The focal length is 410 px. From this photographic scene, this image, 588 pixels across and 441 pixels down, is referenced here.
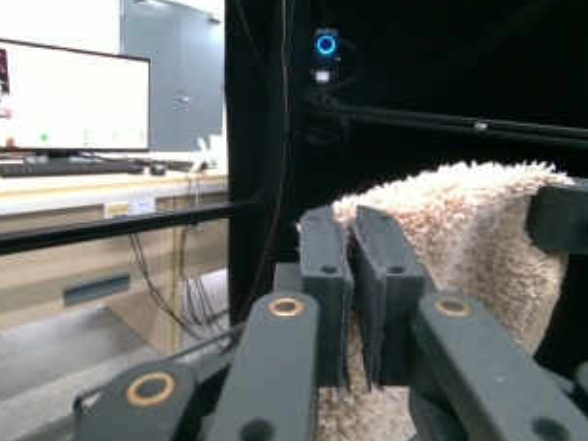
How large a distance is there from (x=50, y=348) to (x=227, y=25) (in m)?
1.402

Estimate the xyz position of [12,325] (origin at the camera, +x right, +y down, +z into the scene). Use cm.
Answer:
(-82.6, 31.0, 122.1)

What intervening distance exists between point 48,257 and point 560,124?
1406mm

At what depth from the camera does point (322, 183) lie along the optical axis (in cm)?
140.1

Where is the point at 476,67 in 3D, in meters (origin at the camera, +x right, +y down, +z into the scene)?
(0.453, -0.380, 1.007)

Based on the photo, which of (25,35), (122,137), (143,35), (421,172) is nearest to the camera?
(421,172)

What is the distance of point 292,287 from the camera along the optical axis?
0.088m

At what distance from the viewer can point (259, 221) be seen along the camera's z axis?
1395 millimetres

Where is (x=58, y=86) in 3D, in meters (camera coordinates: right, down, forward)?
(-0.804, -0.458, 1.415)

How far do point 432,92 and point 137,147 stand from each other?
1.135 meters

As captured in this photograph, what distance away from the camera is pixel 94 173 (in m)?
1.402

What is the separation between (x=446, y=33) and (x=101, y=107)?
119.5 cm

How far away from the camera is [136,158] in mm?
1637

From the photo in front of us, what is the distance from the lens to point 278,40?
1.198m

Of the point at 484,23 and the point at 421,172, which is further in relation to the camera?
the point at 421,172

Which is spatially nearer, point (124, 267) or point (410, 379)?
point (410, 379)

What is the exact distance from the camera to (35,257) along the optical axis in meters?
1.217

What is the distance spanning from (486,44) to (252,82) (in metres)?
0.647

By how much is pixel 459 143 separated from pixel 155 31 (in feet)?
12.897

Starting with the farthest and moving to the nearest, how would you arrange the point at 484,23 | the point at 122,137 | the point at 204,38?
the point at 204,38, the point at 122,137, the point at 484,23

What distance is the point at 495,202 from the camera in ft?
0.496

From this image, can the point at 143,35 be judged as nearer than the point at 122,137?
No

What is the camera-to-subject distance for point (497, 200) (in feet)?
0.496
